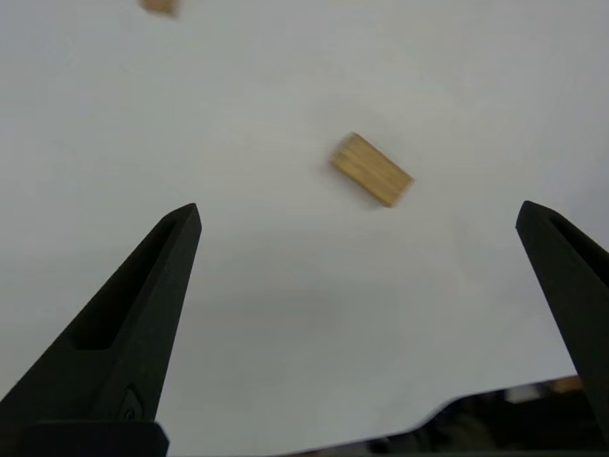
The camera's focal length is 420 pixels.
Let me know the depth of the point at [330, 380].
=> approximately 37.2 cm
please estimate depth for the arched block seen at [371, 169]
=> approximately 32.5 cm
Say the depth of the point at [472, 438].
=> approximately 38.6 cm
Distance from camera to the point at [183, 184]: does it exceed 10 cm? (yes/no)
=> yes
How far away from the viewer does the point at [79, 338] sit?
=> approximately 8.1 cm
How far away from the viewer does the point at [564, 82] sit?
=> approximately 35.8 cm
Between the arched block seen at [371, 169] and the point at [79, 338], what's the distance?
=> approximately 27.0 cm
